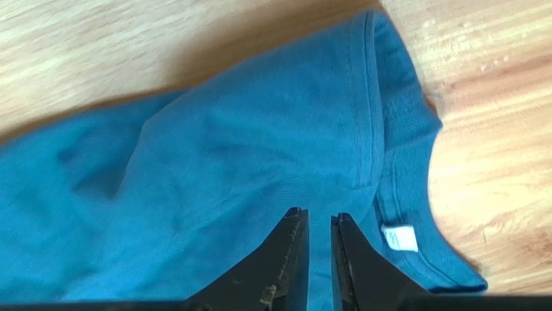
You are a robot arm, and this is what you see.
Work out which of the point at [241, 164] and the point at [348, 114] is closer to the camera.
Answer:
the point at [348, 114]
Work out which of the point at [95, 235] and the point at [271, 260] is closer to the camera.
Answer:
the point at [271, 260]
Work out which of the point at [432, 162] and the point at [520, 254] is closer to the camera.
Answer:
the point at [432, 162]
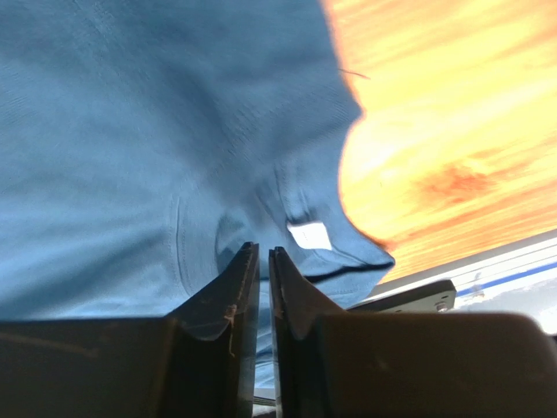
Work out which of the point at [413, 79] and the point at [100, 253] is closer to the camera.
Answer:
the point at [413, 79]
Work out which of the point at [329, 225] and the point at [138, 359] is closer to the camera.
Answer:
the point at [138, 359]
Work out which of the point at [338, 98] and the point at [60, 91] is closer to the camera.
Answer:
the point at [60, 91]
